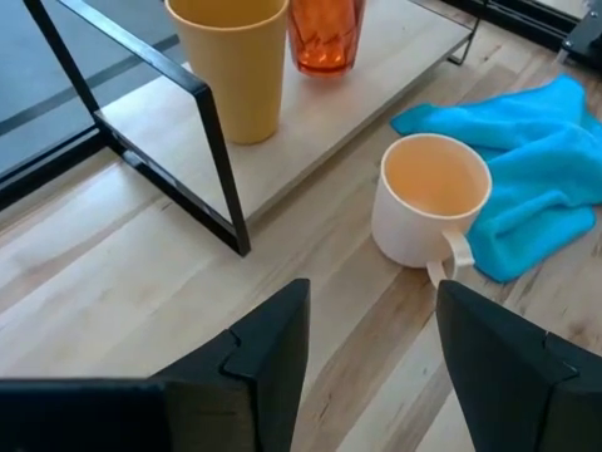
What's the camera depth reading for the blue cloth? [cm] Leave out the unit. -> 41.3
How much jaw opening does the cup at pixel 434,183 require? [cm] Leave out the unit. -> 7.5
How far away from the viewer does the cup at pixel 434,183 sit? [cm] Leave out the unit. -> 36.6
